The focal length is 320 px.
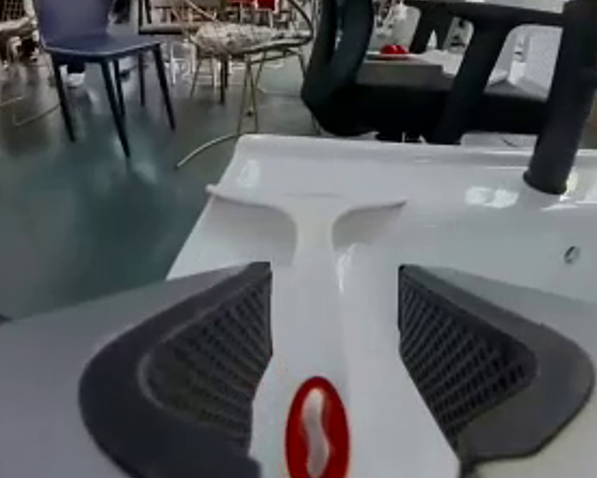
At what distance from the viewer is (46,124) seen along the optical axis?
143.2 cm

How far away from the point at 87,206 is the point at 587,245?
1195mm

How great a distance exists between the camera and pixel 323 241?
0.23 m

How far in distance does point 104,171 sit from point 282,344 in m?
1.24

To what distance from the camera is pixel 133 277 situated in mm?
804

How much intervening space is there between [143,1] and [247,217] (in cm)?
193.6

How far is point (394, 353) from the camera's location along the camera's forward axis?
0.17 meters

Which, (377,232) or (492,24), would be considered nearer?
(377,232)

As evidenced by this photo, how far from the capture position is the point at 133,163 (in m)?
1.20

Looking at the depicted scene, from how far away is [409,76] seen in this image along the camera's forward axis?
57.8cm

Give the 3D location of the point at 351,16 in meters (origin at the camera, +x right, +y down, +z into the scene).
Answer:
(0.096, -0.410, 0.503)

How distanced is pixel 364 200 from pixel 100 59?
1.21 m

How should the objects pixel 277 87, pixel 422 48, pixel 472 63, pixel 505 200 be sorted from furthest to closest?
pixel 277 87, pixel 422 48, pixel 472 63, pixel 505 200

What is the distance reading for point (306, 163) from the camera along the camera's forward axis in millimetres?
303

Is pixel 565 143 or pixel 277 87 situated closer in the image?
pixel 565 143

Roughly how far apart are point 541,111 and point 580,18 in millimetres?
448

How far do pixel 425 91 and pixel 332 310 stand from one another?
54.1cm

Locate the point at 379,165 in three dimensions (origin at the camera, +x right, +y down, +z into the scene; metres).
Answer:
(0.077, -0.068, 0.302)

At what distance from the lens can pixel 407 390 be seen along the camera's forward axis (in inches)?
6.02

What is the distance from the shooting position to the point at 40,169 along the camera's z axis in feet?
3.68

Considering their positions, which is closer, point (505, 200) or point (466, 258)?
point (466, 258)

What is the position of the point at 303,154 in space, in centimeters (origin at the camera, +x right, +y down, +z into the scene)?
(0.5, -8.1, 31.2)

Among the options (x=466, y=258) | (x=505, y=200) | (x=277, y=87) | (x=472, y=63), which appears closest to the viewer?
(x=466, y=258)
